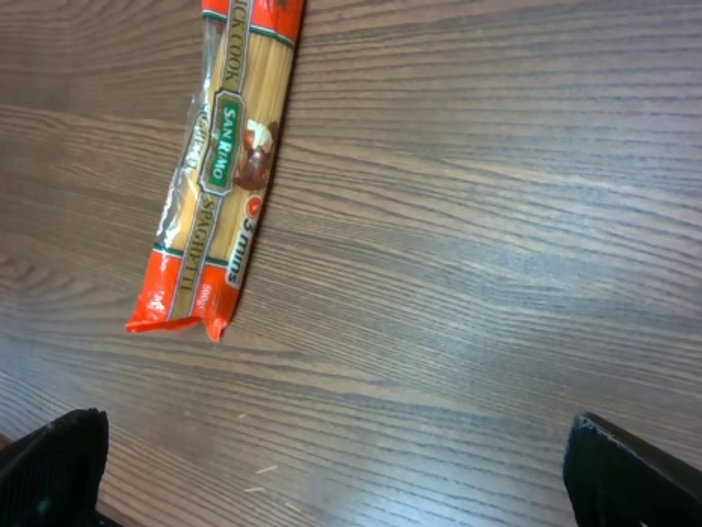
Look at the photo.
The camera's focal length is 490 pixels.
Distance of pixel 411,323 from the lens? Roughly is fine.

353 millimeters

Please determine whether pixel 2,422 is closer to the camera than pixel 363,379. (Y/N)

N

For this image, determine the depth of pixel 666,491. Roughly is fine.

68 millimeters

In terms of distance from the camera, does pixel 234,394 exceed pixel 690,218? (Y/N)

Y

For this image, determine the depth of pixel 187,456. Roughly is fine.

416 millimeters

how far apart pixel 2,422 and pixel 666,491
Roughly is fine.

618 millimeters

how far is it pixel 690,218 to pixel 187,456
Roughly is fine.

412 millimeters

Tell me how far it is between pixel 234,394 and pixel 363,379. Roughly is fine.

114 millimeters

